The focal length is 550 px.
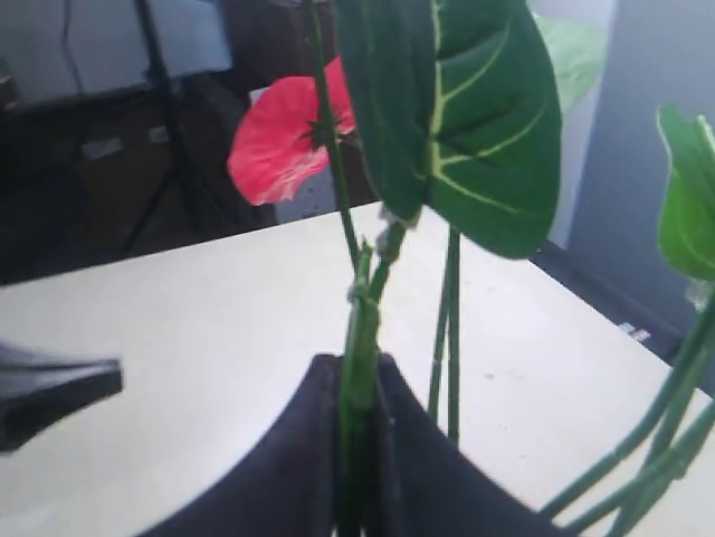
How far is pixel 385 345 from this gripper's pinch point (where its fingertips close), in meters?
0.532

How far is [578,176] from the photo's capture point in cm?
110.5

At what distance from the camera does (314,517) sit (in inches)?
2.44

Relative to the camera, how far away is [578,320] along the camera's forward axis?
68.6 cm

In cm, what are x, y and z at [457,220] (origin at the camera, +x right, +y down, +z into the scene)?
(1.9, -0.4, 10.3)

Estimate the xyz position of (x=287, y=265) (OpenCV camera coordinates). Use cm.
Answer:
(-9.7, 3.1, 77.8)

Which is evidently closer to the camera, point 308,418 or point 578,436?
point 308,418

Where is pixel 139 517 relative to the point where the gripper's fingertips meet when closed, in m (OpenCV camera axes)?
(-0.180, 0.195, 0.342)

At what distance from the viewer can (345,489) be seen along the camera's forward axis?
9.5cm

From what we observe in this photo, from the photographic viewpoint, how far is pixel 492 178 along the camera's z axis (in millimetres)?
100

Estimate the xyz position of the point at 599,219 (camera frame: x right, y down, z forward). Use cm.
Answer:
(47.3, -4.7, 107.9)

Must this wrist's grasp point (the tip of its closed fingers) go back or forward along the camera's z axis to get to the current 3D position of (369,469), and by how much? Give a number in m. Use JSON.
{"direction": "back", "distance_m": 0.030}

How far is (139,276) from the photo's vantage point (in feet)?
2.474

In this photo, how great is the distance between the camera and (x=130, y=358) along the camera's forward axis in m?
0.621

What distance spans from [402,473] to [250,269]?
28.21 inches

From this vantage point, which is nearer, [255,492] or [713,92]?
[255,492]

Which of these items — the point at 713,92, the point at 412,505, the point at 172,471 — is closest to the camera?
the point at 412,505

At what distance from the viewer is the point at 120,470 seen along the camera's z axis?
1.641 feet

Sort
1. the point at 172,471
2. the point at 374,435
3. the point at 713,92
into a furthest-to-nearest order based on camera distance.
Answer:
the point at 713,92, the point at 172,471, the point at 374,435

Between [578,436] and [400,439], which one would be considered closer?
[400,439]

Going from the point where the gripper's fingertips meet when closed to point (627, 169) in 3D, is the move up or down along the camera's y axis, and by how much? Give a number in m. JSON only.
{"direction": "up", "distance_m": 0.165}

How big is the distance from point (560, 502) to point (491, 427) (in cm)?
9.0

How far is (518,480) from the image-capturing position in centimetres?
50.0

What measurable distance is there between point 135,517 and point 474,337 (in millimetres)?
395

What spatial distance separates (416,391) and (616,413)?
0.664ft

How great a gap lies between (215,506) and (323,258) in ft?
2.400

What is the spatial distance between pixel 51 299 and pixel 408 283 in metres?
0.461
